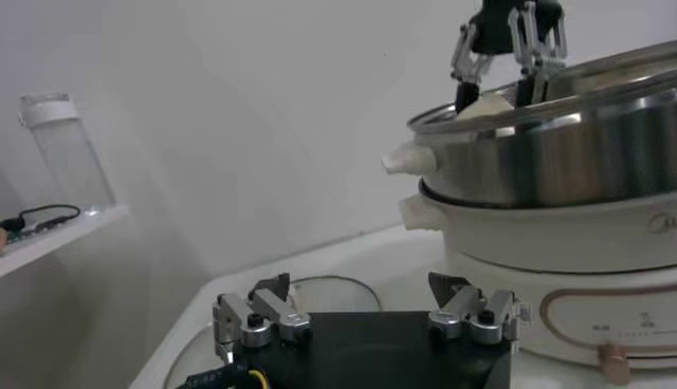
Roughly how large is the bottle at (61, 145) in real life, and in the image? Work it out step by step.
True size: about 19.2 cm
Edges: (39, 95), (89, 208)
Size in the image = sqrt((89 - 39)^2 + (208 - 95)^2) = 124 px
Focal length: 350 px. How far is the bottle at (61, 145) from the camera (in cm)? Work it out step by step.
Depth = focal length * true size / size in the image = 350 * 19.2 / 124 = 54.2 cm
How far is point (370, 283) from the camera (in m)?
0.52
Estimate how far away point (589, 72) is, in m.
0.41
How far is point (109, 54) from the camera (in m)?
0.63
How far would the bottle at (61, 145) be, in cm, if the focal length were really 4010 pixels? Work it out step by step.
Depth = focal length * true size / size in the image = 4010 * 19.2 / 124 = 620.9 cm
